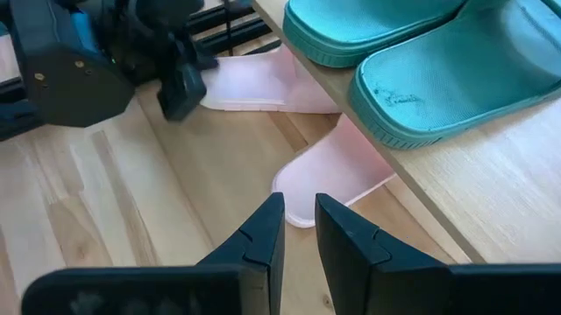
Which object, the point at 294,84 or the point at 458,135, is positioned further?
the point at 294,84

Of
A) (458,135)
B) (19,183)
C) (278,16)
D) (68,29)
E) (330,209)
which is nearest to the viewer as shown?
(330,209)

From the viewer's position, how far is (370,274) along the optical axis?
0.206ft

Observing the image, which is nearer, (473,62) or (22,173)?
(473,62)

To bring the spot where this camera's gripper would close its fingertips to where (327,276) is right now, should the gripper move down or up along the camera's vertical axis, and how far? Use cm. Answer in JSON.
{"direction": "down", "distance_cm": 2.1}

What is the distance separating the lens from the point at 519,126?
0.753 feet

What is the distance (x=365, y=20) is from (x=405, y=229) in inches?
9.32

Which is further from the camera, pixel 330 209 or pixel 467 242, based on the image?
pixel 467 242

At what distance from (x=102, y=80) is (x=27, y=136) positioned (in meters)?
0.251

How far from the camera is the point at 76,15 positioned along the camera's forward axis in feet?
0.682

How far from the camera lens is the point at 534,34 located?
0.235 meters

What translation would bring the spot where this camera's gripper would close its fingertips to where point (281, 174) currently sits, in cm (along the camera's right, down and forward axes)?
(-0.8, 0.2, 21.8)

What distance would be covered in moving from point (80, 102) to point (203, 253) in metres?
0.190

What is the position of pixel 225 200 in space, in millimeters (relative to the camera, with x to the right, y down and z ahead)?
(-64, 52, 340)

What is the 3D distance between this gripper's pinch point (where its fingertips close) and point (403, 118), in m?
0.129

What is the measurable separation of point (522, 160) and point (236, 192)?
274 mm

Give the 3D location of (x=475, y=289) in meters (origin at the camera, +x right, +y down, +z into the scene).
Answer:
(0.025, 0.017, 0.036)

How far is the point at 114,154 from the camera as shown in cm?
35.8

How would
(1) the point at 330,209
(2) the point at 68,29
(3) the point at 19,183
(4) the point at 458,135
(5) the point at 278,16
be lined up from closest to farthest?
(1) the point at 330,209
(2) the point at 68,29
(4) the point at 458,135
(5) the point at 278,16
(3) the point at 19,183

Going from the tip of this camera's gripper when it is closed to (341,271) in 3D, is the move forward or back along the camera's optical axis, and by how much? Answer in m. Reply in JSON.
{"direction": "back", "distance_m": 0.028}

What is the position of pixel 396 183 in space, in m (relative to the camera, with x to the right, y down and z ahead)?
(0.148, 0.034, 0.362)

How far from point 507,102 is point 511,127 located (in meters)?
0.030

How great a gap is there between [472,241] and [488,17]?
19.1 cm

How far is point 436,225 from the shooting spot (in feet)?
1.121

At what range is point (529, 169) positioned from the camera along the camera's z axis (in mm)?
214

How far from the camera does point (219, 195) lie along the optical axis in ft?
1.123

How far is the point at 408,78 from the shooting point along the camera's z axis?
0.716 feet
